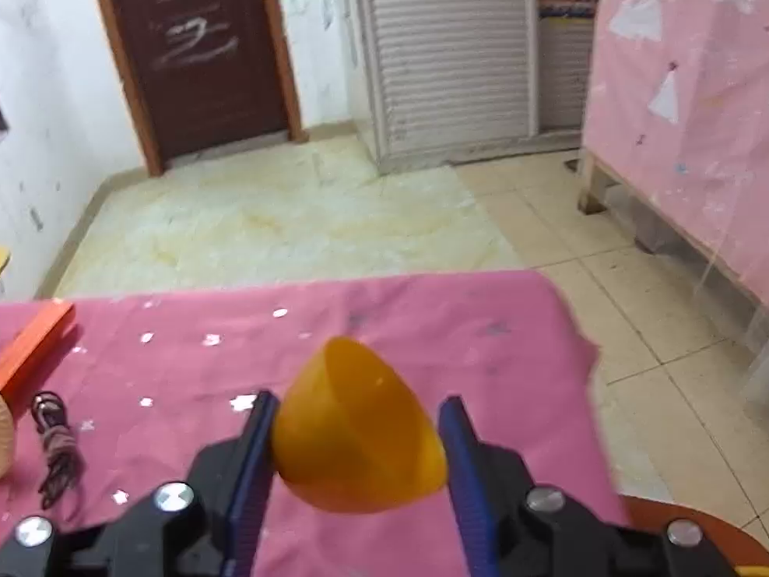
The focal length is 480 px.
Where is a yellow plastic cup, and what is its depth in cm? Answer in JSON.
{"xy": [356, 445], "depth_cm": 8.9}
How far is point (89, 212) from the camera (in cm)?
213.7
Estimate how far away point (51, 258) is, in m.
1.731
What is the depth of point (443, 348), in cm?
23.4
